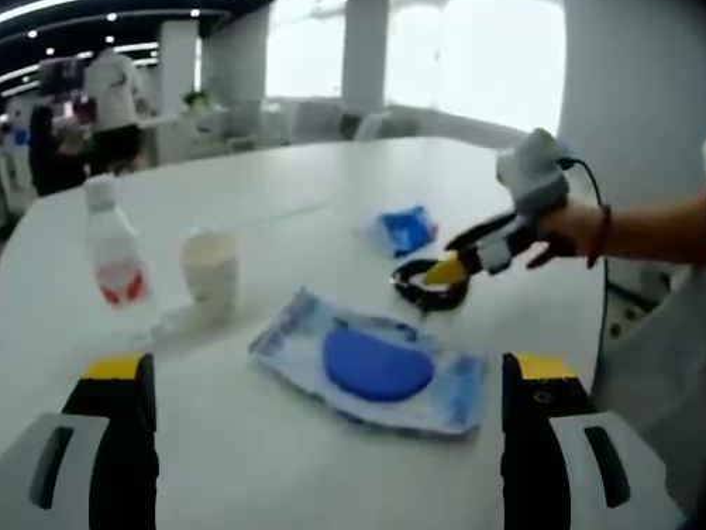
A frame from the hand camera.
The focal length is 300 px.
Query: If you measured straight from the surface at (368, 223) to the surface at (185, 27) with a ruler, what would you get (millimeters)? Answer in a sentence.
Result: The actual distance between the surface at (368, 223) and the surface at (185, 27) is close to 5913 millimeters.
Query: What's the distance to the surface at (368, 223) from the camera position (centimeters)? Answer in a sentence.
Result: The range from the camera to the surface at (368, 223) is 56.4 centimeters.
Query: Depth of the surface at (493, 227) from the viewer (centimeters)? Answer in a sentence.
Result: The estimated depth of the surface at (493, 227) from the camera is 31.4 centimeters.
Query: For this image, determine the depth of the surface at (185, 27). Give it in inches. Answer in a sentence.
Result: The camera is separated from the surface at (185, 27) by 137.0 inches.
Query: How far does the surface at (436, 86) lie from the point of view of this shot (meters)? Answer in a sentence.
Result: Along the camera's viewing axis, the surface at (436, 86) is 2.272 meters out.
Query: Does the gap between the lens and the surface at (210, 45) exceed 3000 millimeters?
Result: Yep.
